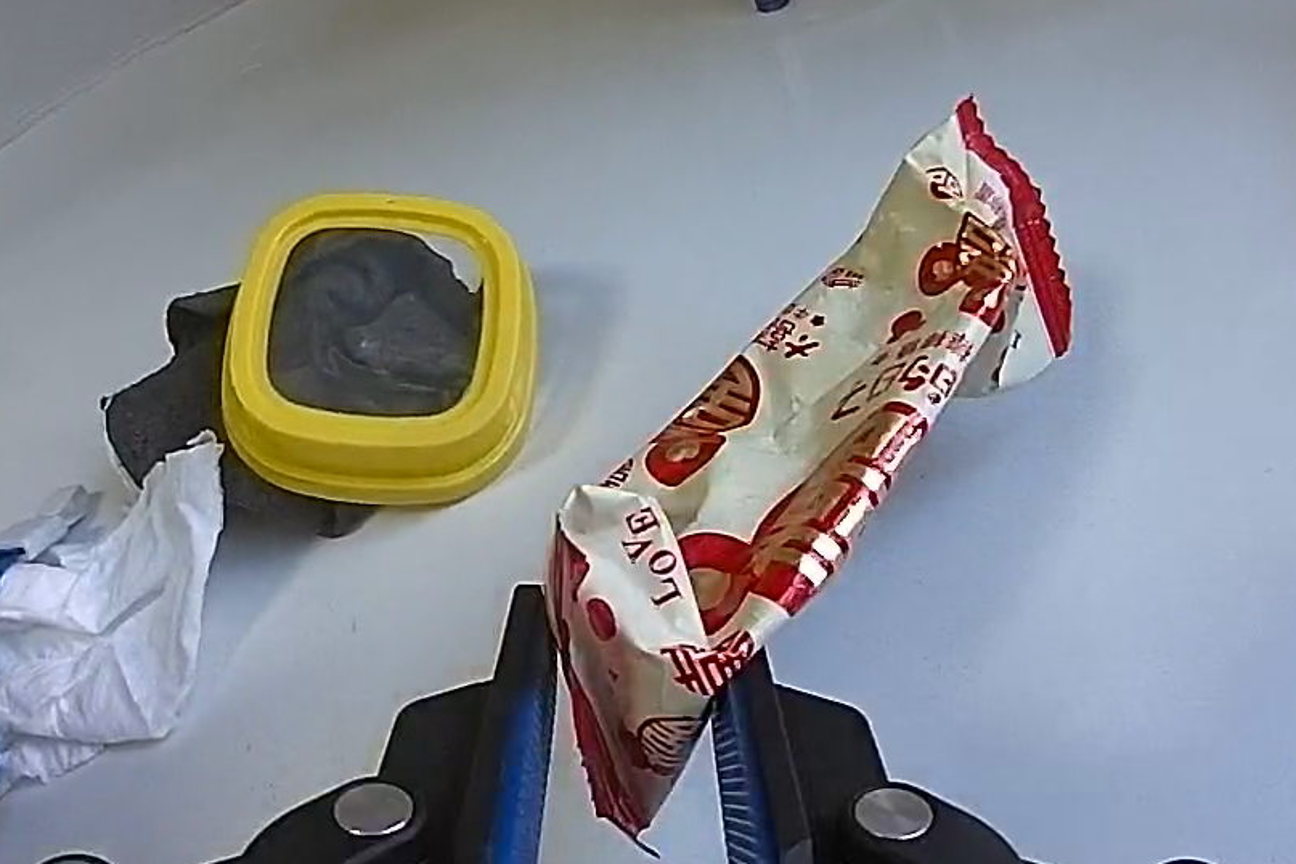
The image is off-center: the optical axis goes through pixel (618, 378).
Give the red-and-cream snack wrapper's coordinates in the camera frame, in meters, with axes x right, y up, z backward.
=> (0.006, -0.019, -0.113)
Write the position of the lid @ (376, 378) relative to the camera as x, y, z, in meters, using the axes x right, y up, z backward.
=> (-0.053, 0.004, -0.204)
